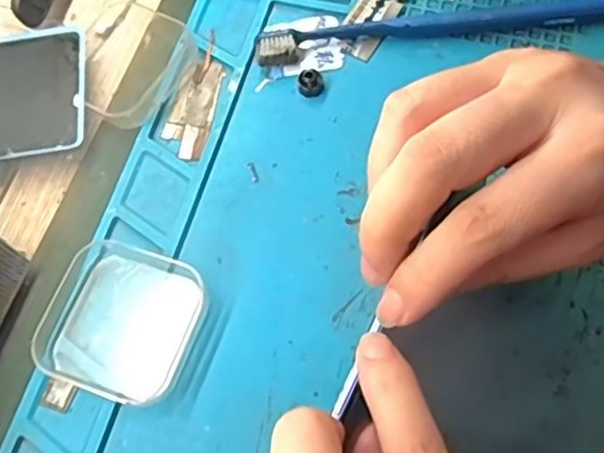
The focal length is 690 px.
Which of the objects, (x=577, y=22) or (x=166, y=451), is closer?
(x=166, y=451)

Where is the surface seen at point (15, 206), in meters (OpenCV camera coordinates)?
(-0.142, -0.010, 0.347)

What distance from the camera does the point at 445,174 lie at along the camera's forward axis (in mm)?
199

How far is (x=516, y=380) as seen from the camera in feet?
0.946

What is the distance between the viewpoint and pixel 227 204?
0.331 metres

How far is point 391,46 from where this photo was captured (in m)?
0.354

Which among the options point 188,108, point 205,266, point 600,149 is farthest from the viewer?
point 188,108

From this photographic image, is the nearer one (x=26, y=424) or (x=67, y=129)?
(x=26, y=424)

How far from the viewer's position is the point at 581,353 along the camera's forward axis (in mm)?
289

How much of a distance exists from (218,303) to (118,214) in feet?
0.216

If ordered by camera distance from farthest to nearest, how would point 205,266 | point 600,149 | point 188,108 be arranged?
point 188,108 > point 205,266 > point 600,149

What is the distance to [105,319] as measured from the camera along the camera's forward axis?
31.5 centimetres

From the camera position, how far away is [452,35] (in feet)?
1.155

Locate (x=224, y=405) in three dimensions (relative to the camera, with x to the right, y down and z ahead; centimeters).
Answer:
(-3.3, 7.6, 29.8)

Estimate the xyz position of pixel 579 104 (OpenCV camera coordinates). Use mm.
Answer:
(82, -36, 198)

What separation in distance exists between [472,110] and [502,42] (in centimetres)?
16.9

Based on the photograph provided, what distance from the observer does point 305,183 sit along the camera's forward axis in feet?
1.087

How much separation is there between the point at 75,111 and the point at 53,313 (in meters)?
0.101

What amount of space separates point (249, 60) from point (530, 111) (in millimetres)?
189

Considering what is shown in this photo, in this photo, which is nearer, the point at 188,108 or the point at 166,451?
the point at 166,451

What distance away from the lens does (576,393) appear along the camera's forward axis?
0.931 feet

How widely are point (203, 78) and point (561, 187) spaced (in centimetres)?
21.7

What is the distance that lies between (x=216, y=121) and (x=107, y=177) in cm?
6.0
